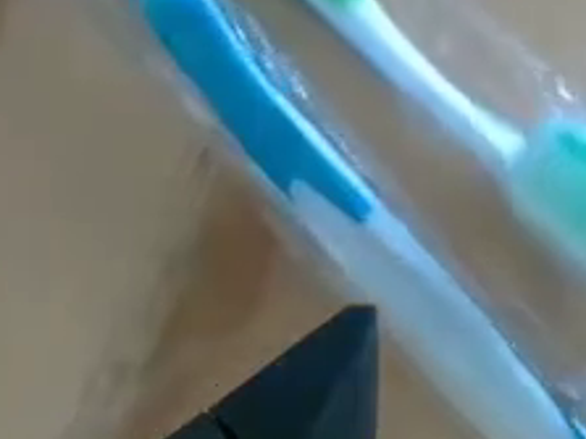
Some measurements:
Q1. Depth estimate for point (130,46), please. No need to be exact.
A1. Its depth is about 13 cm.

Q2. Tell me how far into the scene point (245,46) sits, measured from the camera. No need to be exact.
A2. Somewhere near 12 cm.

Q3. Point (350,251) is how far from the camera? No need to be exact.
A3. Maybe 12 cm.

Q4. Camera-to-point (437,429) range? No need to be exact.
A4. Roughly 12 cm.

